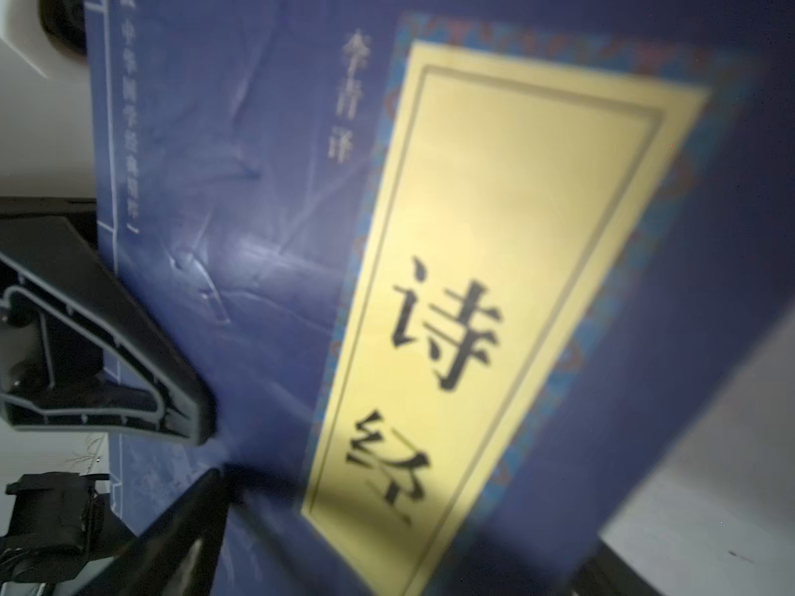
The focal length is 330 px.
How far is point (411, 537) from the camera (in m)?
0.069
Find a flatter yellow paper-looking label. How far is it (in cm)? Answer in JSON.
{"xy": [531, 154], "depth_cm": 4.4}
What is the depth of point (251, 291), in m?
0.072
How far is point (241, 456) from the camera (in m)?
0.092
